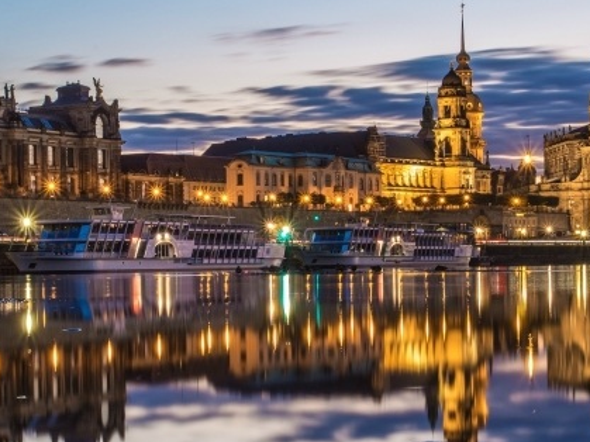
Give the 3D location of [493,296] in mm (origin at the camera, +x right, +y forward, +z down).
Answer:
(7044, 49438, 2691)

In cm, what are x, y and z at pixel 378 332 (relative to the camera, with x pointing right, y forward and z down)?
(174, 2899, 235)

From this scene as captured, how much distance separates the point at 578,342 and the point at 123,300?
21634 mm

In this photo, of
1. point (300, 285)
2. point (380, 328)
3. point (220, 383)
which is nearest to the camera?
point (220, 383)

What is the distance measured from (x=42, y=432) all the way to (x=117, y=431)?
0.80m

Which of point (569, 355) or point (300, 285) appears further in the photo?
point (300, 285)

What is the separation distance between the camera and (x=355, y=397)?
684 inches

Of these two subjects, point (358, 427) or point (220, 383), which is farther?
point (220, 383)

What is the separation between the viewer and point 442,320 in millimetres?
34165

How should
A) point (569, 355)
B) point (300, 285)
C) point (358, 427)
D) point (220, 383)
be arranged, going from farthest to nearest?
point (300, 285), point (569, 355), point (220, 383), point (358, 427)

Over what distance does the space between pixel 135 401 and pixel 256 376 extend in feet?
11.7

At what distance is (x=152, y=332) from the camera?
95.2 ft

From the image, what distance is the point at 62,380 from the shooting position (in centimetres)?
1888

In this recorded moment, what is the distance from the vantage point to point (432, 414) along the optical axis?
1567cm

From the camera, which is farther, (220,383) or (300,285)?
(300,285)

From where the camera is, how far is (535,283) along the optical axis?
6595 cm

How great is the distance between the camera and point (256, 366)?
70.9ft

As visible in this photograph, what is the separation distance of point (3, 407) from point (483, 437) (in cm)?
565

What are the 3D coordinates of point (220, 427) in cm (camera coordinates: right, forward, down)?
(-80, 1465, 220)

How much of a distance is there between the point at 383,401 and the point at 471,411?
4.60ft

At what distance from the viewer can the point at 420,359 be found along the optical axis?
2268cm

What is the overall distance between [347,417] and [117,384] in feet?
14.5

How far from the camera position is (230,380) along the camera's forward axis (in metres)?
19.5
